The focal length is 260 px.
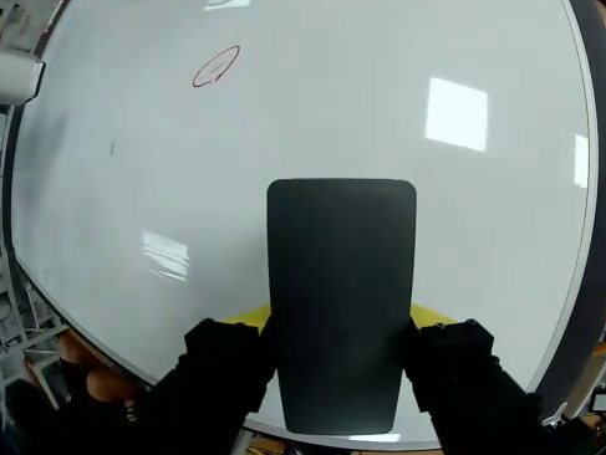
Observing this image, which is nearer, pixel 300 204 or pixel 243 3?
pixel 300 204

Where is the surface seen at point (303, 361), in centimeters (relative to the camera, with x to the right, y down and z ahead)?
(-0.1, 5.0, 8.9)

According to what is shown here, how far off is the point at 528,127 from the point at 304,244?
0.189 meters

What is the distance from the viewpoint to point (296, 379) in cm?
9.0

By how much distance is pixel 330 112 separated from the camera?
0.517ft

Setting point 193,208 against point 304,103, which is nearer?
point 304,103

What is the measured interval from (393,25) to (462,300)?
20.8 centimetres

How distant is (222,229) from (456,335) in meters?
0.157

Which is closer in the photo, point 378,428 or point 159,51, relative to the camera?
point 378,428

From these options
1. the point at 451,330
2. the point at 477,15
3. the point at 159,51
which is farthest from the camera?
the point at 159,51

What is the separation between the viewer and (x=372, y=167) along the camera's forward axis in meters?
0.157

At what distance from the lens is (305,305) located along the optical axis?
0.283 feet

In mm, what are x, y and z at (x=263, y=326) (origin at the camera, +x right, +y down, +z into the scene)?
(-14, 35, 87)

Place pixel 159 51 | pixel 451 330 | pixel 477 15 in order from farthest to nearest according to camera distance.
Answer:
pixel 159 51 → pixel 477 15 → pixel 451 330

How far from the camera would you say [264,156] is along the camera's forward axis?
169mm

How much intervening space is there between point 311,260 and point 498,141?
0.159 m

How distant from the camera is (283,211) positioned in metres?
0.084

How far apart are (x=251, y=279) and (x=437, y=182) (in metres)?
0.141

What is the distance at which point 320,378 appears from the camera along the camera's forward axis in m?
0.089

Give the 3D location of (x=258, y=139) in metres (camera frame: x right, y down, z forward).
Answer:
(-0.031, -0.058, 0.168)

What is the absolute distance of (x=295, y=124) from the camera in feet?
0.534

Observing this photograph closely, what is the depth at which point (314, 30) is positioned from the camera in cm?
15.2

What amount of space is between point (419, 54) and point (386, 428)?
0.223 meters
